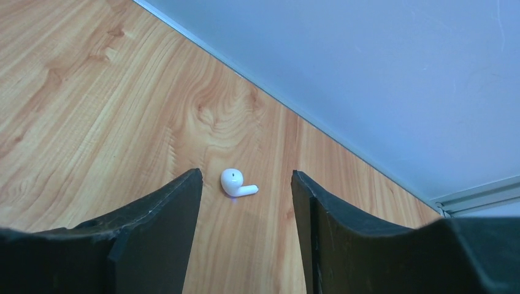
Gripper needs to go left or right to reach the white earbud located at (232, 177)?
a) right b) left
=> b
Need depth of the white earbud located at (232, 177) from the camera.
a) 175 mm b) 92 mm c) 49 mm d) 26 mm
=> a
